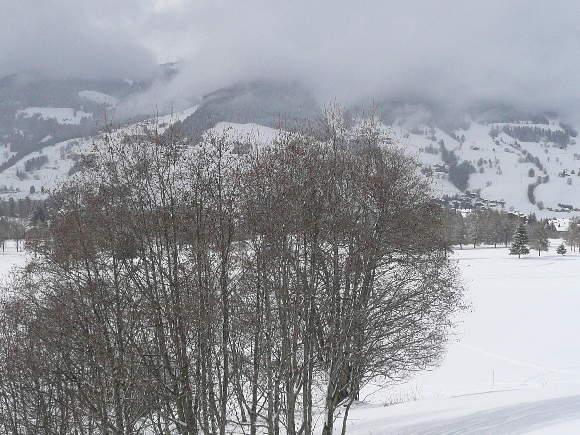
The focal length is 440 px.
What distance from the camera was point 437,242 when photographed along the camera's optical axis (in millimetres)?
14185

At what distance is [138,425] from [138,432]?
4928 millimetres

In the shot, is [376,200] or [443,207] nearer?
[376,200]

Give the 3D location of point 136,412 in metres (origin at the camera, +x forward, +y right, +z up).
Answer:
(11.60, -4.04, -5.14)

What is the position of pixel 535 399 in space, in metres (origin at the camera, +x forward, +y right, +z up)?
(12.17, 6.84, -5.06)

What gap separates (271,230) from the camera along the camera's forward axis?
1019cm

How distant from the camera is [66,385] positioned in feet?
45.1

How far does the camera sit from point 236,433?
55.7 ft

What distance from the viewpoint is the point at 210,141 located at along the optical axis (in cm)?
1133

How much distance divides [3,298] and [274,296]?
13431 mm

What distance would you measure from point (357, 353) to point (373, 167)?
5096 mm

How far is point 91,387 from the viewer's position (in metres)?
11.8

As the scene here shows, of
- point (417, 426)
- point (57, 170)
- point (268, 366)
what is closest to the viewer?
point (268, 366)

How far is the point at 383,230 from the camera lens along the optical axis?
1209 cm

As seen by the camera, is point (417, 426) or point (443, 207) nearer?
point (417, 426)

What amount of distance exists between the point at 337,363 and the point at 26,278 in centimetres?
1124

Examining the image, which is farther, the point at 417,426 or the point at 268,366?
the point at 417,426

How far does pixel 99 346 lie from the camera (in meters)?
10.8

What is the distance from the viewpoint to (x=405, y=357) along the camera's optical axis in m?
15.4

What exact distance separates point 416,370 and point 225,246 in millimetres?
11689

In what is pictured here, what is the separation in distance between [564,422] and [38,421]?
51.0 feet

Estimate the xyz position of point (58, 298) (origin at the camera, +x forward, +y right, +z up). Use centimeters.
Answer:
(1280, -673, -234)

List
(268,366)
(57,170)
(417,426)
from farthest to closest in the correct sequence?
(57,170) > (417,426) > (268,366)
